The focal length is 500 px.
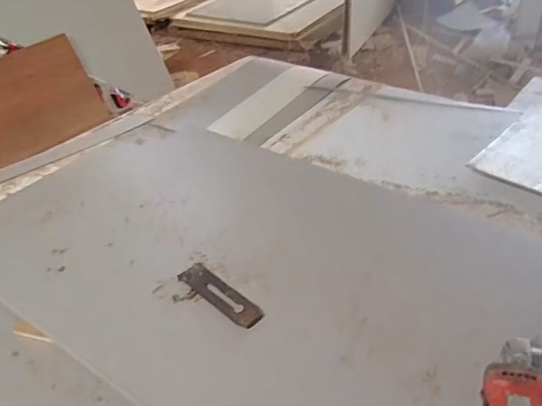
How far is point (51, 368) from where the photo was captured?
759 millimetres

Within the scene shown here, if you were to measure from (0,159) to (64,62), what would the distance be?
58.1cm

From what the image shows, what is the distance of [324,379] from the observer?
0.650 m

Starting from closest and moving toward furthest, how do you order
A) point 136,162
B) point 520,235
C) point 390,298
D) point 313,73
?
point 390,298
point 520,235
point 136,162
point 313,73

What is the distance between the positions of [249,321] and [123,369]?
190 mm

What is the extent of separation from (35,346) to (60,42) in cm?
223.2

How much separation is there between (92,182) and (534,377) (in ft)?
2.832

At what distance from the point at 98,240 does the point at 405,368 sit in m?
0.593

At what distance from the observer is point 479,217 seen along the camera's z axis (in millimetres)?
972

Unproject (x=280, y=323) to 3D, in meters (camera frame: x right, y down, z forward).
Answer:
(0.015, 0.178, 0.732)

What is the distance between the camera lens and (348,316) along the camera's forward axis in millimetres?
728

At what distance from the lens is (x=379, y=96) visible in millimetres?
1480

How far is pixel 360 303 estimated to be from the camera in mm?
749

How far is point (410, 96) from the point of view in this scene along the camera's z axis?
1489 millimetres

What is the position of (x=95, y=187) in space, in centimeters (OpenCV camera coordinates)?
(-35.3, -3.2, 104.0)

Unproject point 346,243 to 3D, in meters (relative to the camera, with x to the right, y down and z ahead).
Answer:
(0.135, 0.072, 0.870)

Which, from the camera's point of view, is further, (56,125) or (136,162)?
(56,125)

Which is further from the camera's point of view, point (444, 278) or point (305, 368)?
point (444, 278)

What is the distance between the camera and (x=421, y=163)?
116.9 cm

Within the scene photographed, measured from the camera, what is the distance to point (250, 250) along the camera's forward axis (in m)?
0.882

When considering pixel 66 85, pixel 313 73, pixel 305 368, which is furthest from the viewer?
pixel 66 85

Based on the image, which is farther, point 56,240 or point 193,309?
point 56,240

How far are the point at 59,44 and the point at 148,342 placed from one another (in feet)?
7.606
